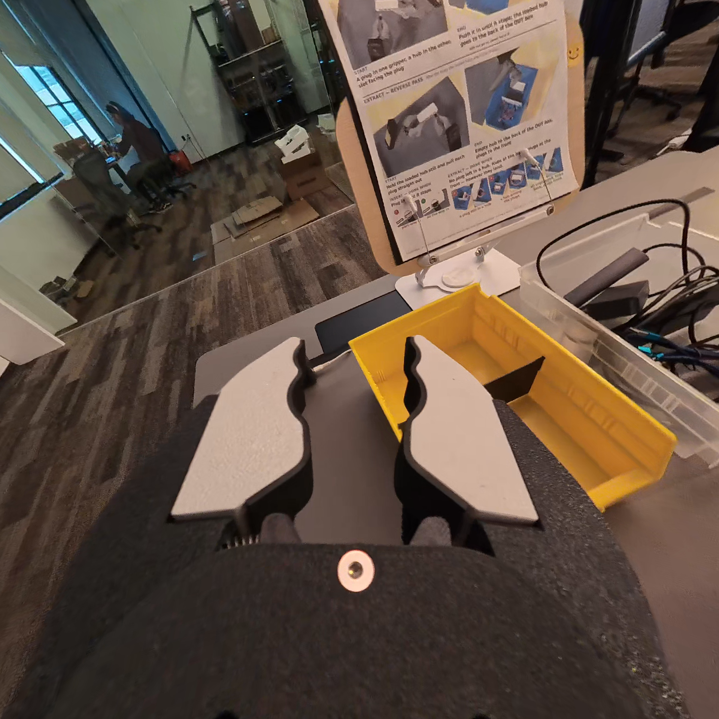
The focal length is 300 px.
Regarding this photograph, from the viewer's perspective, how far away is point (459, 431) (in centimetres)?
8.1

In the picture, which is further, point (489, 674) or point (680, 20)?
point (680, 20)

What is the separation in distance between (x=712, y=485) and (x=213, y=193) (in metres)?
5.404

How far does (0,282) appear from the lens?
238.0 centimetres

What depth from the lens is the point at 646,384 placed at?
1.061 feet

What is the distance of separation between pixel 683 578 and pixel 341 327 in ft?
1.785

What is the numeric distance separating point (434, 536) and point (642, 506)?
39.7cm

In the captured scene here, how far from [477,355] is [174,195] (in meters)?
5.979

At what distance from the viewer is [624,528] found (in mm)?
306

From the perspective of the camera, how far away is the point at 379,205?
0.417 metres

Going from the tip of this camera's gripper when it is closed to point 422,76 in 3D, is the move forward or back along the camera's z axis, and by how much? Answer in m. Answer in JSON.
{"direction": "forward", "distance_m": 0.224}

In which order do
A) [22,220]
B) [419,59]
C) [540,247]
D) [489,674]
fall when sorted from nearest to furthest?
[489,674] → [419,59] → [540,247] → [22,220]

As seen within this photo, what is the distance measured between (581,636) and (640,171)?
101.0 centimetres

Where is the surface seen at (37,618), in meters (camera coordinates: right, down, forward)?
(-1.214, 0.978, 1.138)

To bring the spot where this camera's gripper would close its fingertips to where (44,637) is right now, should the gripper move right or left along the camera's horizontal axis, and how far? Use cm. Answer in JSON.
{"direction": "left", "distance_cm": 4.6}

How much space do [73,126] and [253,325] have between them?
5847 mm

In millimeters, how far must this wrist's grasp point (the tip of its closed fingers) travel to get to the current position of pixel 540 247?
638

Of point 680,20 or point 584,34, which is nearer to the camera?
point 584,34

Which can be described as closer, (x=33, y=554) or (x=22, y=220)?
(x=33, y=554)

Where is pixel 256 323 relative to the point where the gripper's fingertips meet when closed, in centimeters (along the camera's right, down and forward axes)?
(-67.2, -22.5, 182.4)

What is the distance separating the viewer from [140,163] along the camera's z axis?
4.271 metres

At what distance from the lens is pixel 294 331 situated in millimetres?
644

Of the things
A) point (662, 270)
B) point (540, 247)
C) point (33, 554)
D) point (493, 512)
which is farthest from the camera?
point (33, 554)

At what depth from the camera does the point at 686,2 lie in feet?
6.965

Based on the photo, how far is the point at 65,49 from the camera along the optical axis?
453.5 centimetres

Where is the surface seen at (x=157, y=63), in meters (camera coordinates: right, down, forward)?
(-3.290, -4.823, 4.921)

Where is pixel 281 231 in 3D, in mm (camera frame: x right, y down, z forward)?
(-725, -1188, 2803)
